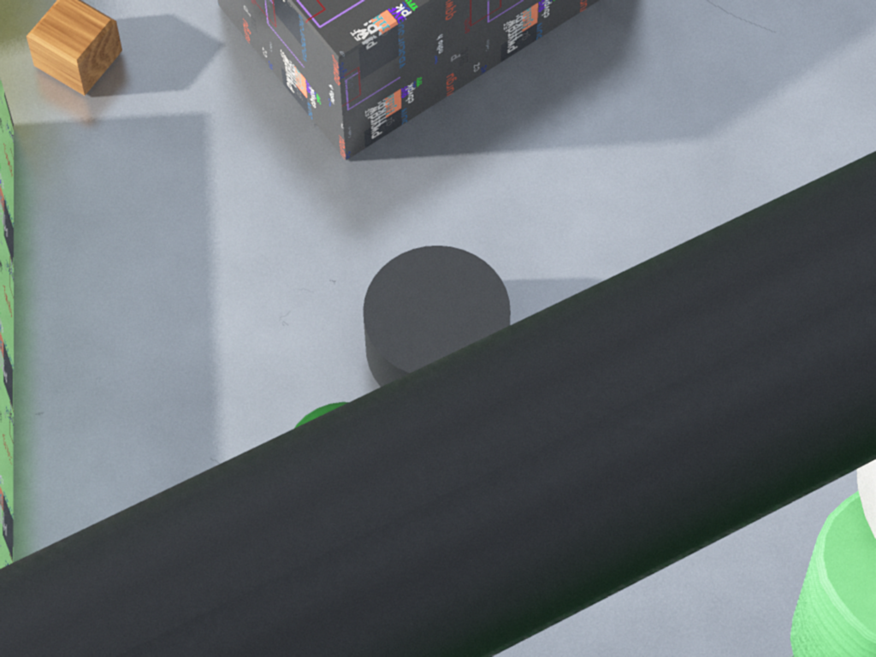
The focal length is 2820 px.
Camera distance of the surface at (x=858, y=378)? Use millimeters. Answer: 422
Which is nearer to the camera, would you say: the surface at (x=823, y=530) or the cylinder @ (x=429, y=309)? Answer: surface at (x=823, y=530)
distance from camera to the cube @ (x=74, y=44)? Use millimeters. Answer: 952
Distance of the surface at (x=843, y=485) from the lens? Use millimeters. Answer: 902
Kindly provide the distance between the cube @ (x=74, y=44) and the cylinder @ (x=429, y=309). Use millimeters. Answer: 158
How do the surface at (x=761, y=226) and the surface at (x=186, y=126) compare, which is closer to the camera? Answer: surface at (x=761, y=226)
